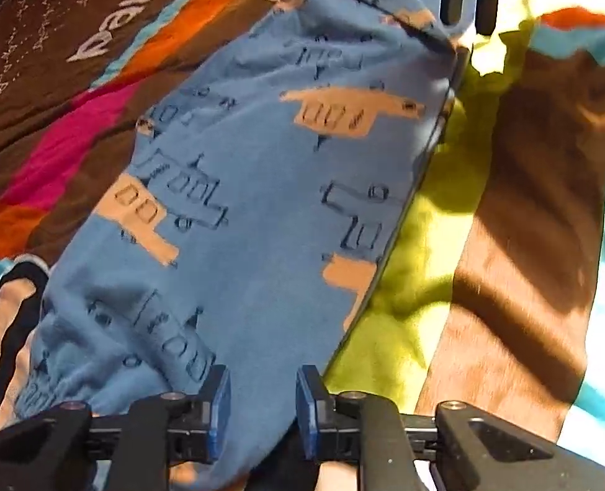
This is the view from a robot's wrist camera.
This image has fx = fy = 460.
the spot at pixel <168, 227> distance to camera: 0.270 meters
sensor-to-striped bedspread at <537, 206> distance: 0.205 meters
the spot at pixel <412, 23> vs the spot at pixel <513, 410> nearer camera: The spot at pixel <513, 410>
